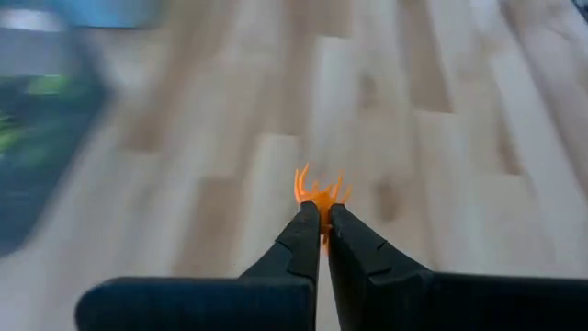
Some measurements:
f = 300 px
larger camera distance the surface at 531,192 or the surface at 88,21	surface at 88,21
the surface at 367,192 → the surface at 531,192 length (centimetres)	13.3
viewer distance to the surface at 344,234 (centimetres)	7.9
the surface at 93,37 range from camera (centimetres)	34.1
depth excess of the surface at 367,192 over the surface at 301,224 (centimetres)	15.3
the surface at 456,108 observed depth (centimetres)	28.5
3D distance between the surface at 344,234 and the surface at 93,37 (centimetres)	39.8
